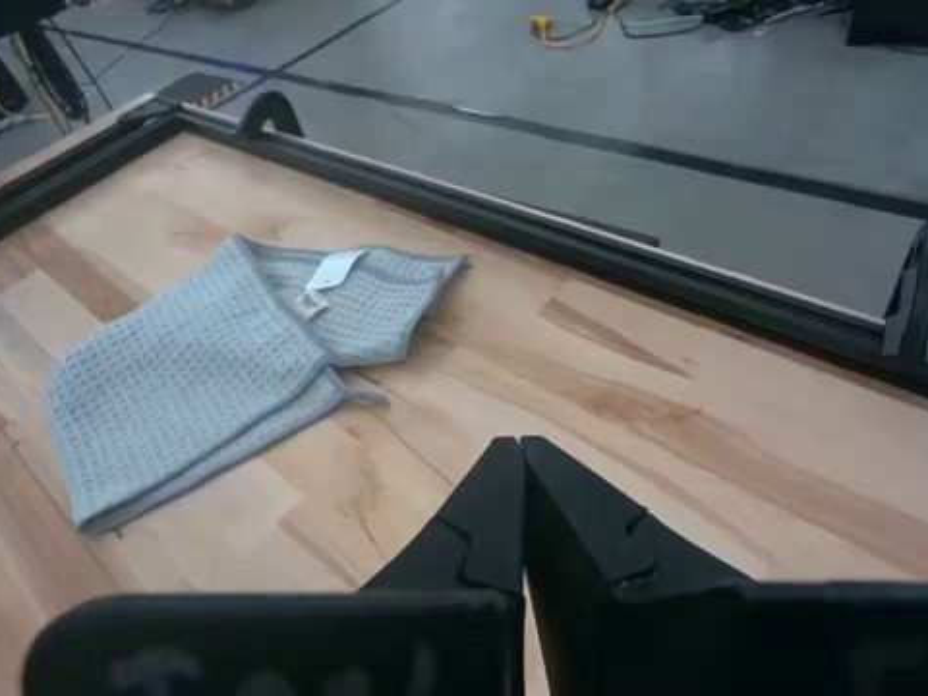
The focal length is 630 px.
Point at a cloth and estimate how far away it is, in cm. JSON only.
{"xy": [202, 377], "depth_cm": 41.5}
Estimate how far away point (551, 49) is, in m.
2.79
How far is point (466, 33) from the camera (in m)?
3.11
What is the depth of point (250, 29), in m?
3.87
